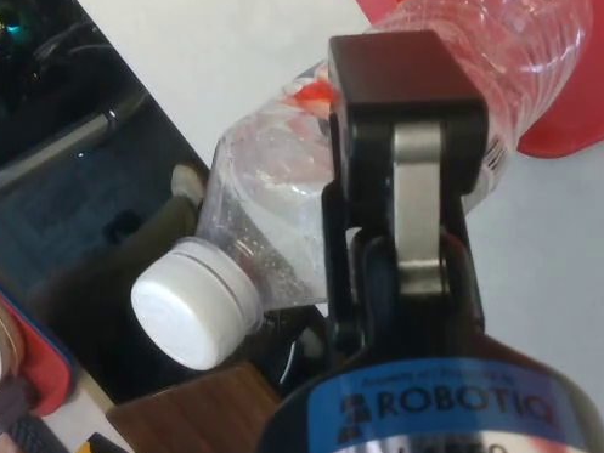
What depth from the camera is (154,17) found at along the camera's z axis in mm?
566

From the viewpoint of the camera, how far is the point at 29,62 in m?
1.38

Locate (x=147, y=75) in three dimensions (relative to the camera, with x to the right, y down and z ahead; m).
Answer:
(-0.126, -0.123, 0.604)

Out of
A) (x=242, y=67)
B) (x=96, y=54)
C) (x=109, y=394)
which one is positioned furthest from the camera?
(x=96, y=54)

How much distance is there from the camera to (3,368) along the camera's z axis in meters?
1.11

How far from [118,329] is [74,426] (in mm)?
361

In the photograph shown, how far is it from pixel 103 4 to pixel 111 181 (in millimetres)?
1540

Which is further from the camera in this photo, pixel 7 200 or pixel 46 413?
pixel 7 200

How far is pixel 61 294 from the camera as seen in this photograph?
1.50 m

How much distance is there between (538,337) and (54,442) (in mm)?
1055

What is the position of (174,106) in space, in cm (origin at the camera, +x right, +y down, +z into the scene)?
(-10.5, -9.9, 60.7)

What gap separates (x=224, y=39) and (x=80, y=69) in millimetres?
1005

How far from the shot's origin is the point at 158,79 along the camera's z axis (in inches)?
23.59

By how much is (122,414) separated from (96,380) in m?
0.13

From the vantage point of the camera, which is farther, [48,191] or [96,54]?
[48,191]

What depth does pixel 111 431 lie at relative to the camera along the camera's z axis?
3.875 feet

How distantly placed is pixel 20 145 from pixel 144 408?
2.434ft

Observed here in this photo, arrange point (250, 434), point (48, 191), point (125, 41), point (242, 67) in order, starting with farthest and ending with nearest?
point (48, 191)
point (250, 434)
point (125, 41)
point (242, 67)

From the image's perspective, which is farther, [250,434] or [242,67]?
[250,434]

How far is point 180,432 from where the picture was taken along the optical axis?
100.3 cm

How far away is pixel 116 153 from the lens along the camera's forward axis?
1.99 metres

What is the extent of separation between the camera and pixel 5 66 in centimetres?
133.9

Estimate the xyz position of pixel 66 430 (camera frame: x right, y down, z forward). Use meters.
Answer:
(-0.413, 0.358, 1.279)
